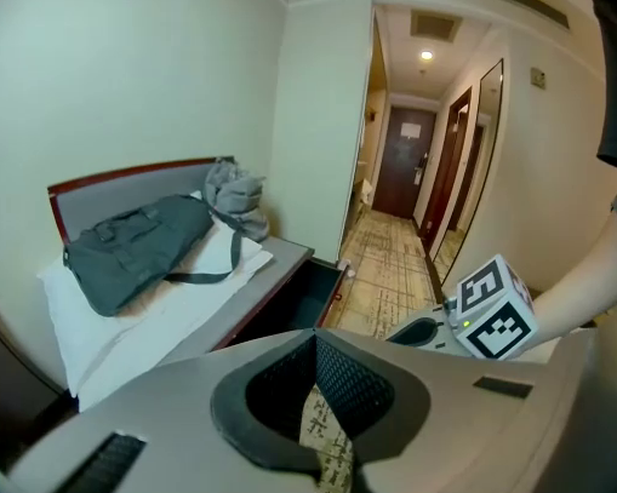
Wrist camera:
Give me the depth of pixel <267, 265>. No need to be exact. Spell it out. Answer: Eight hundred six millimetres
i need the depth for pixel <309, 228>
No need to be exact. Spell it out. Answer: One thousand five hundred seven millimetres
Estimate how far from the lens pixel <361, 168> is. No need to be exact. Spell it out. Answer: One thousand five hundred eighty-four millimetres
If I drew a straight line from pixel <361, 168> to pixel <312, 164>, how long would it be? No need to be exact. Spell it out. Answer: Five hundred seventy-nine millimetres
